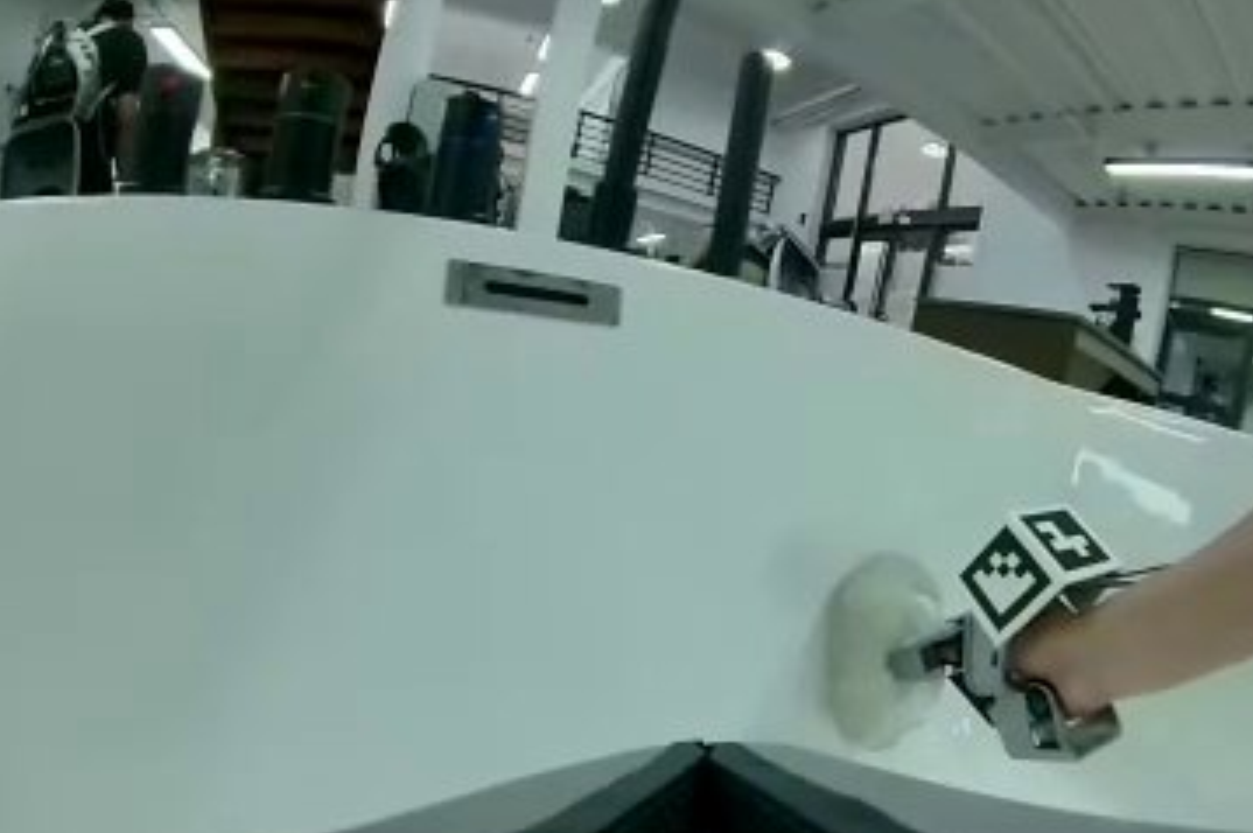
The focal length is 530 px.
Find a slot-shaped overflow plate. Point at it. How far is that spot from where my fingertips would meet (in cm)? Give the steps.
Where the fingertips would meet: at (732, 734), depth ≈ 11.0 cm
Slot-shaped overflow plate: at (537, 295), depth ≈ 31.0 cm
Ahead = object depth - fingertip depth = 31.0 - 11.0 = 20.0 cm
Right of the fingertips ≈ -10.6 cm
Down from the fingertips ≈ -17.5 cm
Total distance = √(ahead² + right² + down²) = √(20.0² + (-10.6)² + (-17.5)²) = 28.6 cm
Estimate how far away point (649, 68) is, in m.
0.310
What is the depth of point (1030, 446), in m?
0.577
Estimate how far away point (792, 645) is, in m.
0.459
